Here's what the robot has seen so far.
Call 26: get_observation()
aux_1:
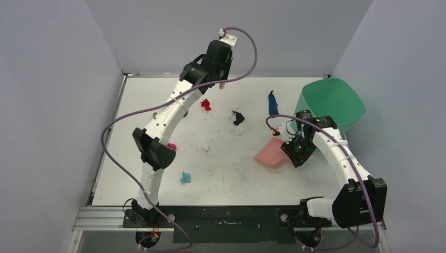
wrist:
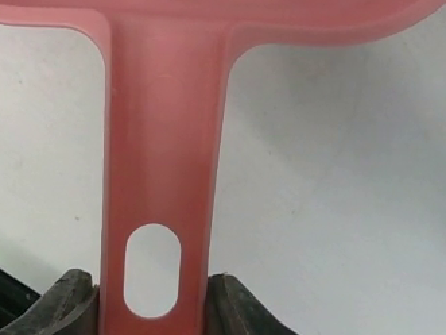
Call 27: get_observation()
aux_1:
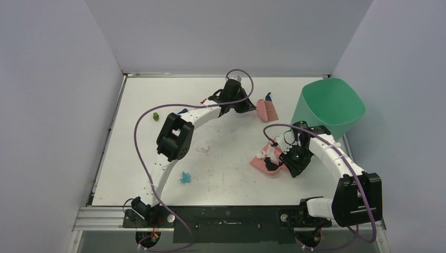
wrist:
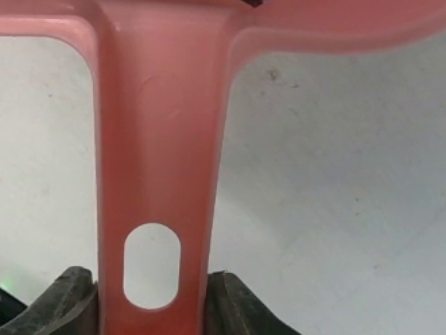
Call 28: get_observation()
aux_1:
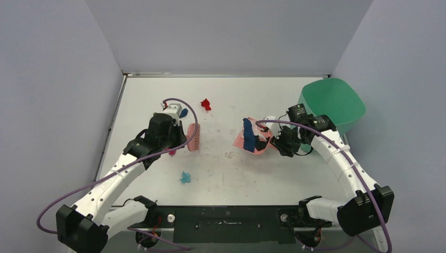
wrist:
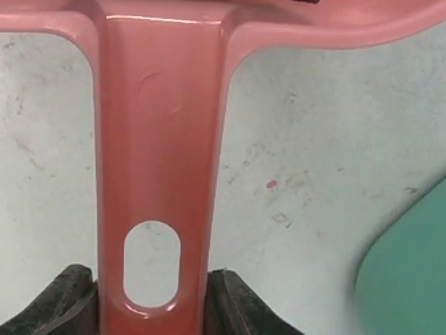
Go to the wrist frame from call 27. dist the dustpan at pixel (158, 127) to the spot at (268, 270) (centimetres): 12.1
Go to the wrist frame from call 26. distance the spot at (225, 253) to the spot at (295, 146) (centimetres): 6.8
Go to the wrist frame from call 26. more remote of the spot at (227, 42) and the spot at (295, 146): spot at (295, 146)
